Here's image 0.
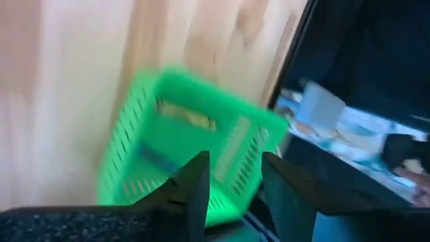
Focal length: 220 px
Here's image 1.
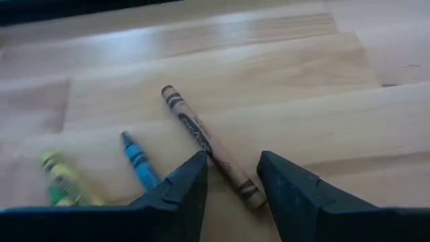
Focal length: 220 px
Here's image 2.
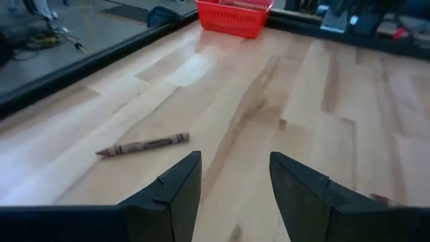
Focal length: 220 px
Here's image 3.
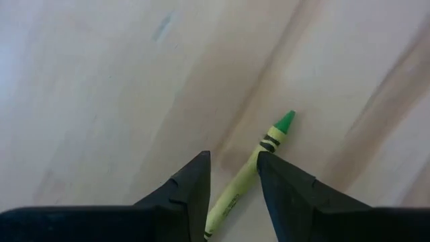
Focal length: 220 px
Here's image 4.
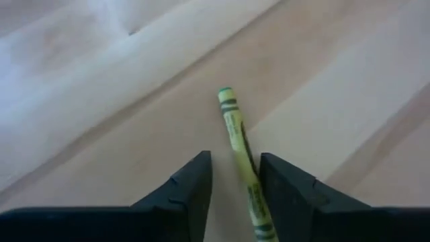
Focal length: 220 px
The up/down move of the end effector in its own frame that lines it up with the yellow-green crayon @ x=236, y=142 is 0.8 inches up.
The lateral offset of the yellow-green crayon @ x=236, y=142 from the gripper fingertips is 0.1 inches to the left.
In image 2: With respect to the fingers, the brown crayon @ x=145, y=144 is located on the left.
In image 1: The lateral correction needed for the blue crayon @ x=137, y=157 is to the left.
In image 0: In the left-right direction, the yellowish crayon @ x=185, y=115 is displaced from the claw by 1.6 inches to the left.
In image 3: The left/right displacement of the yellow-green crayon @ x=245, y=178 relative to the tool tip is 0.2 inches to the right.
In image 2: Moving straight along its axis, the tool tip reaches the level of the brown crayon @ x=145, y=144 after 4.0 inches.
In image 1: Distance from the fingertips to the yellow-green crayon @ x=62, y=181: 3.2 inches.
